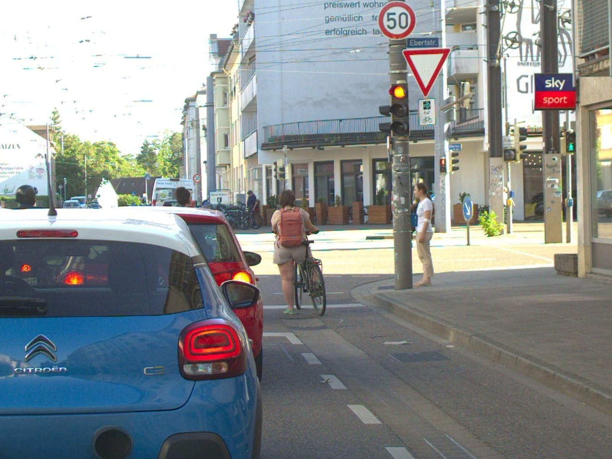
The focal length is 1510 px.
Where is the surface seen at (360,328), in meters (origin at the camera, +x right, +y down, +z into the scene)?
(0.67, 1.19, 18.49)

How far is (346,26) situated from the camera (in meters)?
74.0

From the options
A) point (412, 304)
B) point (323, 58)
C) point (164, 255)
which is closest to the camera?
point (164, 255)

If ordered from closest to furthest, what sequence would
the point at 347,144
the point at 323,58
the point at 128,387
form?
1. the point at 128,387
2. the point at 347,144
3. the point at 323,58

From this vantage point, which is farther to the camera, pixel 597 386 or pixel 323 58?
pixel 323 58

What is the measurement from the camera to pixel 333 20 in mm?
73910

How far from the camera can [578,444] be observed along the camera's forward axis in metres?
9.35

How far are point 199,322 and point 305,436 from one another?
4256 millimetres

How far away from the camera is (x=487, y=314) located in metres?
17.7

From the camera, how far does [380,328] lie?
60.1ft

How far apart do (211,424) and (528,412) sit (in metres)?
5.44

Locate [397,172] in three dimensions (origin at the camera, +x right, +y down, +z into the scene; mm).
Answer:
(4268, -2650, 70339)

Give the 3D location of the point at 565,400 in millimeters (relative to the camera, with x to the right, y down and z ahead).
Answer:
(1942, 1277, 11414)

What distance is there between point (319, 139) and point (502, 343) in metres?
55.4

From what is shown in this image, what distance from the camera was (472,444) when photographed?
31.5 ft

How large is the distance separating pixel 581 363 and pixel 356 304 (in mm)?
9412

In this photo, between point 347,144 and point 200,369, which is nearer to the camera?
point 200,369

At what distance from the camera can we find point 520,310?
17884 millimetres

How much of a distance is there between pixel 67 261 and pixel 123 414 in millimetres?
621

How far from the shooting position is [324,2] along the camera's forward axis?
73.8 metres

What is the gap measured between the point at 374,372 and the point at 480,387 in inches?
71.4

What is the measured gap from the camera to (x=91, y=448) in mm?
5477

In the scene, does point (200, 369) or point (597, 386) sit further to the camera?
point (597, 386)
